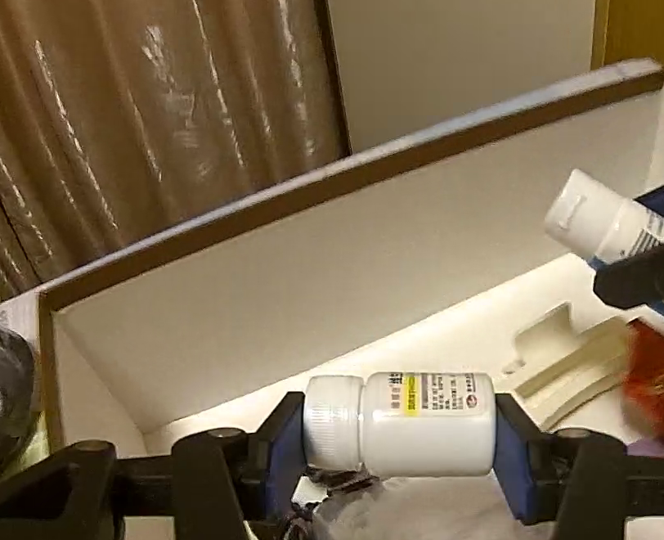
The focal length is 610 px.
Pixel (x=343, y=229) is at a depth of 0.271 m.
From the lens, pixel (x=127, y=122) is about 1.249 m away.
Between pixel (x=97, y=235) and pixel (x=169, y=311), the nearer to the camera turns out to be pixel (x=169, y=311).
